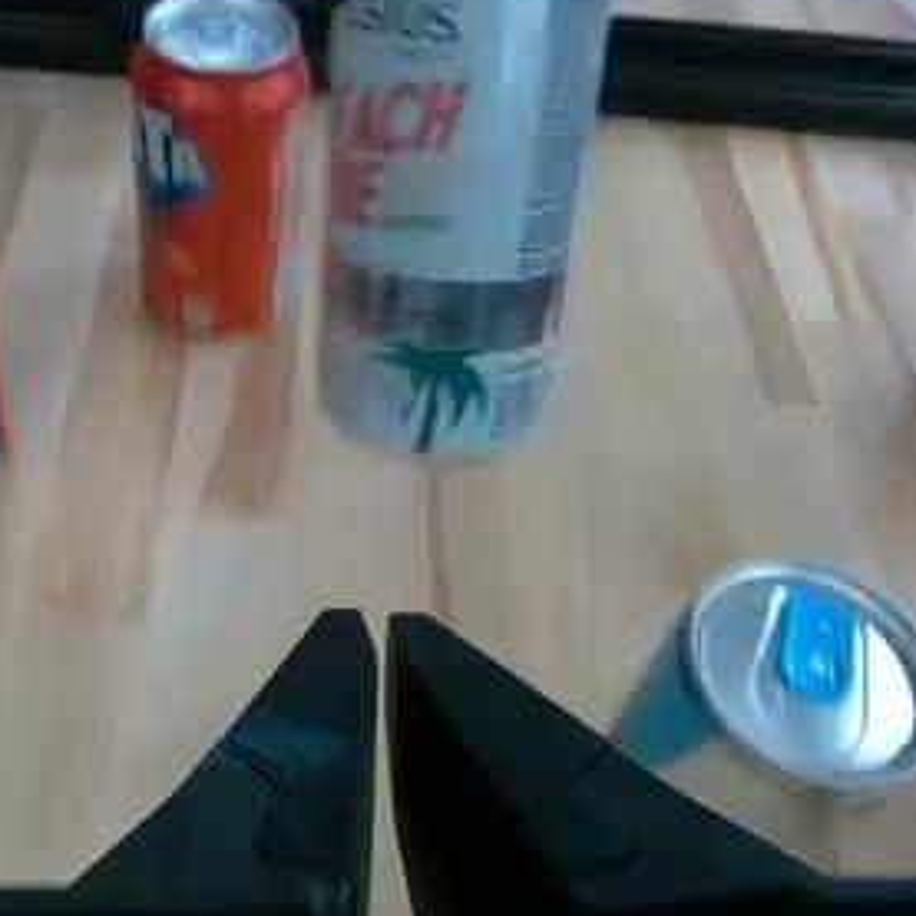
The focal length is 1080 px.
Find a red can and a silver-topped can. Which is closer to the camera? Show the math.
Red can: at (219, 77), depth: about 36.5 cm
Silver-topped can: at (791, 672), depth: about 21.0 cm
Depths: 21.0 < 36.5
Closer to the camera: silver-topped can
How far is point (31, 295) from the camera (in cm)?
46.0
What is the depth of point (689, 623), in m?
0.217
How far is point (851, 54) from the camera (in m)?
0.603
